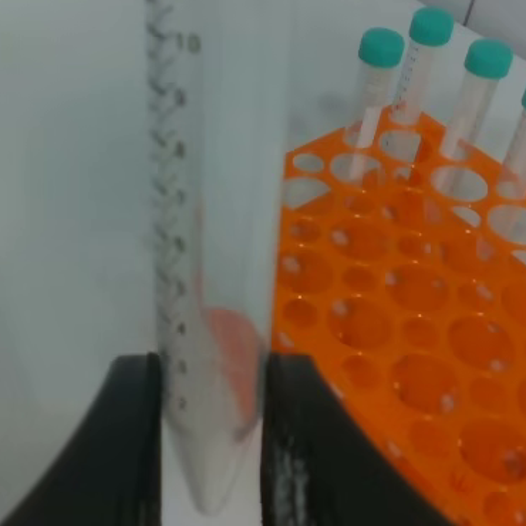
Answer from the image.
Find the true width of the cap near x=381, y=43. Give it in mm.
20 millimeters

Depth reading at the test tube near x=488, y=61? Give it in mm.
462 millimeters

